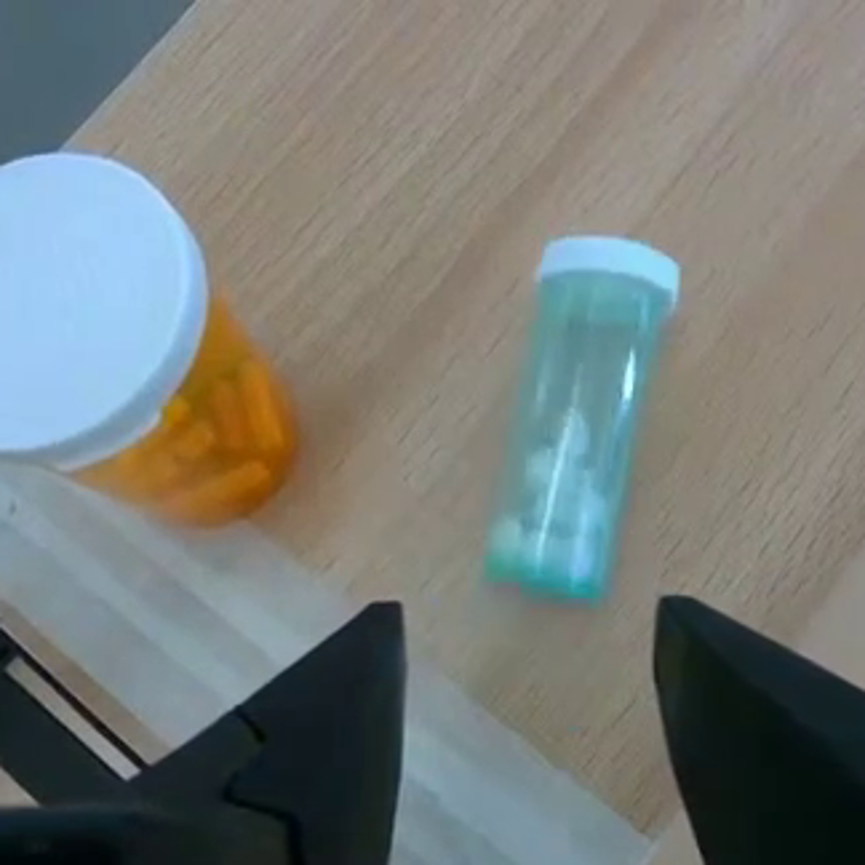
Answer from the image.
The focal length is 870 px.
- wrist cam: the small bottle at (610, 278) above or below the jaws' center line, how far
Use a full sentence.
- Looking through the wrist camera, the vertical separation between the gripper's forward line and the small bottle at (610, 278) is 3.7 cm up.
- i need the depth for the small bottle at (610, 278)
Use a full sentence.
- The small bottle at (610, 278) lies at roughly 16.6 cm from the camera.
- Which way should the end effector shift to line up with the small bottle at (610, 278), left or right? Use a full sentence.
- In the photo, the small bottle at (610, 278) is found to the right of the gripper.
